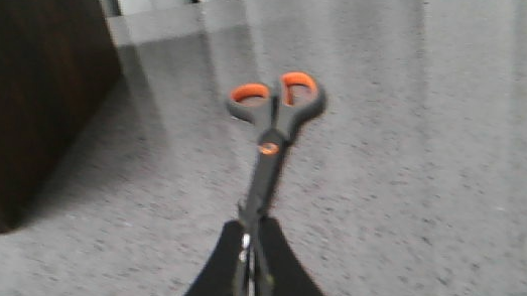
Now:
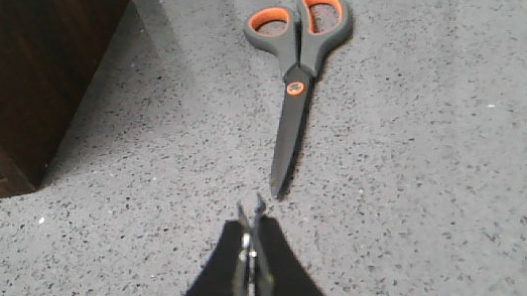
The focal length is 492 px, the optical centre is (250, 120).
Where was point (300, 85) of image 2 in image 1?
[273, 145]
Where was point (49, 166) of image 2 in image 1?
[25, 210]
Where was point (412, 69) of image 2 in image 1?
[376, 139]
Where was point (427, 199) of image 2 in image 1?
[386, 247]
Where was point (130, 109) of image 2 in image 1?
[110, 163]
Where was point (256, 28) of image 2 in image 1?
[236, 100]
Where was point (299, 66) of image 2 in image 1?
[273, 131]
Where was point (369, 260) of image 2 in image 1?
out of view
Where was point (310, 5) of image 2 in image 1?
[288, 84]
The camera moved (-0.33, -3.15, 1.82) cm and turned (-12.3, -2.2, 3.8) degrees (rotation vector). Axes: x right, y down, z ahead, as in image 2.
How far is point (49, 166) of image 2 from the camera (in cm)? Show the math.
In image 1: (25, 210)
Lens distortion: small
Without the rotation = (25, 210) rotated by (12.3, 2.2, -3.8) degrees = (54, 116)
Shift in y = 116 - 166 = -50 px
Pixels from centre = 116 - 120 = -4 px
Depth = (focal length * move down - pixels from centre * move ahead) / shift = (492 * (-3.15) - (-4) * 1.82) / (-50) = (-1549.8 - (-7.28)) / (-50) = -1542.52 / (-50) = 30.9 cm
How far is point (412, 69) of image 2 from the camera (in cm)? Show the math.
In image 1: (376, 139)
Lens distortion: small
Without the rotation = (376, 139) rotated by (12.3, 2.2, -3.8) degrees = (396, 23)
Shift in y = 23 - 69 = -46 px
Pixels from centre = 23 - 120 = -97 px
Depth = (focal length * move down - pixels from centre * move ahead) / shift = (492 * (-3.15) - (-97) * 1.82) / (-46) = (-1549.8 - (-176.54)) / (-46) = -1373.26 / (-46) = 29.9 cm
